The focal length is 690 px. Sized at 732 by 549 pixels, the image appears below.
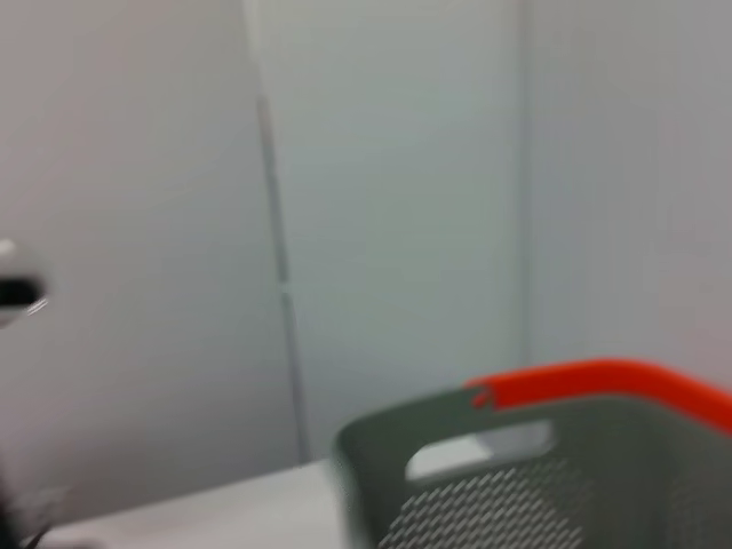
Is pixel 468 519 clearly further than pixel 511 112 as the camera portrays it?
No

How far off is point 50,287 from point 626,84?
1.908 feet

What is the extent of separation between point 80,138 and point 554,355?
556mm

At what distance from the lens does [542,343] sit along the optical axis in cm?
82.6

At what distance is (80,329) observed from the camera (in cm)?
72.5

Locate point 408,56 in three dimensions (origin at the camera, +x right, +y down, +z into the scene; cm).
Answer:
(3.8, -23.9, 74.7)

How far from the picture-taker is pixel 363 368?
33.26 inches

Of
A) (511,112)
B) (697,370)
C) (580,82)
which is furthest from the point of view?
(511,112)

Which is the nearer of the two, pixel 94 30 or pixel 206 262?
pixel 94 30

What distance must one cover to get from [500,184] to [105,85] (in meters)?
0.43

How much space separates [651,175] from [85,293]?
1.828 feet

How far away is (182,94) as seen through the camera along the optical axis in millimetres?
697

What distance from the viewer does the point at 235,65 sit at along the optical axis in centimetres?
70.6

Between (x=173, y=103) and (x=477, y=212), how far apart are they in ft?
1.18

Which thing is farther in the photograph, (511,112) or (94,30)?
(511,112)

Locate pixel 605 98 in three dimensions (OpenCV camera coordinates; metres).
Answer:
(0.214, -0.166, 0.644)

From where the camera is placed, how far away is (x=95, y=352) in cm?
73.8

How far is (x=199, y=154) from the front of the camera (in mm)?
718

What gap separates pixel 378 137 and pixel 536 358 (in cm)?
33.0

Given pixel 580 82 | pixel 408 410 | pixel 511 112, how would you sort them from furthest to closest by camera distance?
pixel 511 112, pixel 580 82, pixel 408 410

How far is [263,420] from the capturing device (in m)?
0.83

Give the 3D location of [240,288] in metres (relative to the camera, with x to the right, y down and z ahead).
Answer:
(-0.148, 0.011, 0.776)

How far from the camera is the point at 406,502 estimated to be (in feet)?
1.55
